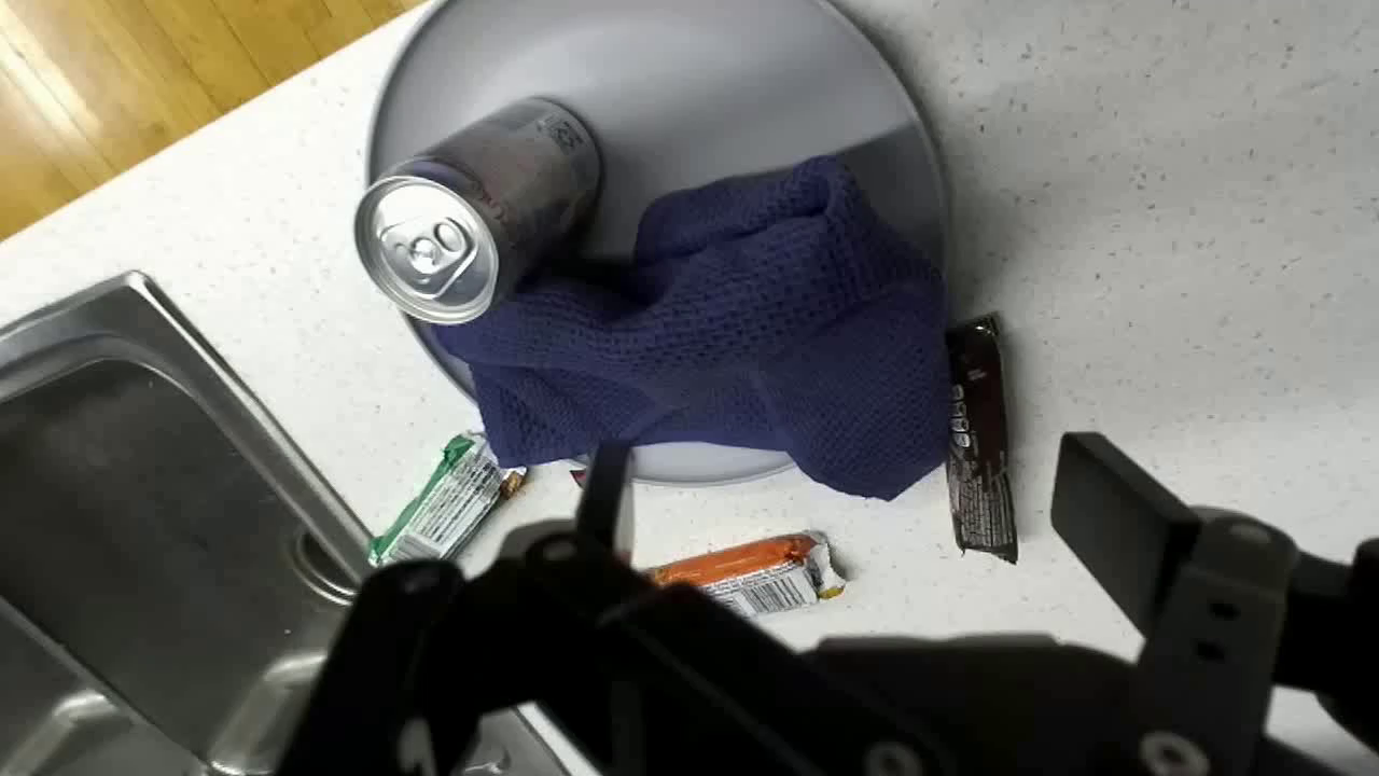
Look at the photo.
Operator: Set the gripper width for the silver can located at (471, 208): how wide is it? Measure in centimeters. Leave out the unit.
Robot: 5.2
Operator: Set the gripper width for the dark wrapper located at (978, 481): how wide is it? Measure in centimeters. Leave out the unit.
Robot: 2.6
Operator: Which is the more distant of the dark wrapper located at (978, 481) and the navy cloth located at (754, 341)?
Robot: dark wrapper
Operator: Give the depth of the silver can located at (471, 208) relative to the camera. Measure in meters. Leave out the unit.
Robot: 0.255
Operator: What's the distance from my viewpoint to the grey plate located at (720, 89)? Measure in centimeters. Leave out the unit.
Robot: 32.1
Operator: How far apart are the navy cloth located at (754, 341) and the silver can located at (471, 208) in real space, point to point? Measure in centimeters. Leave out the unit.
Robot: 10.4
